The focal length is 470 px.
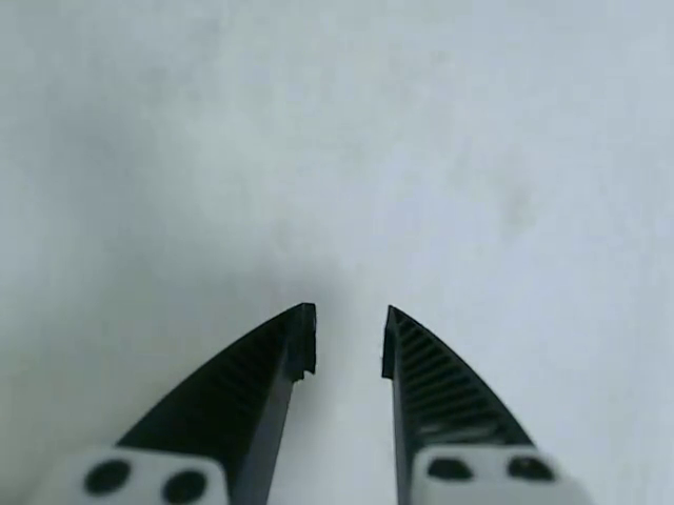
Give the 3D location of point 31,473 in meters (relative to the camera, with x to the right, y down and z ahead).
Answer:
(-0.094, 0.066, 0.141)

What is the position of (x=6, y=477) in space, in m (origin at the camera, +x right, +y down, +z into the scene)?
(-0.102, 0.067, 0.141)

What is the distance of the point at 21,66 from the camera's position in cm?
17.3

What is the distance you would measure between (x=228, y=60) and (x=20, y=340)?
11.8 cm

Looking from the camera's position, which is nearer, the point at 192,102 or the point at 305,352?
the point at 305,352

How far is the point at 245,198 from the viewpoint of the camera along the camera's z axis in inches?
6.43

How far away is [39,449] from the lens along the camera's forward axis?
0.468 feet

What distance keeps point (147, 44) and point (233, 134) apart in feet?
0.162

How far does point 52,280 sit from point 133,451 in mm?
99

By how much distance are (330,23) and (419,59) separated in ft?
0.121

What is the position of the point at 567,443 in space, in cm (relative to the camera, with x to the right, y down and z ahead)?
(6.9, 5.9, 14.8)

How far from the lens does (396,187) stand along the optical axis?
0.544ft

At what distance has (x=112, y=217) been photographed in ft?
0.526

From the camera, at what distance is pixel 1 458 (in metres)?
0.142

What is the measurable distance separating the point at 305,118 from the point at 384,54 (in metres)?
0.040

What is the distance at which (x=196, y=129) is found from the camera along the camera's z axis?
16.9cm

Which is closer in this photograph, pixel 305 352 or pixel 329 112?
pixel 305 352

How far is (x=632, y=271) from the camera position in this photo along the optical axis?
0.162 meters

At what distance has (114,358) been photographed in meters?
0.149

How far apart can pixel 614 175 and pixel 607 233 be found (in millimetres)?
22
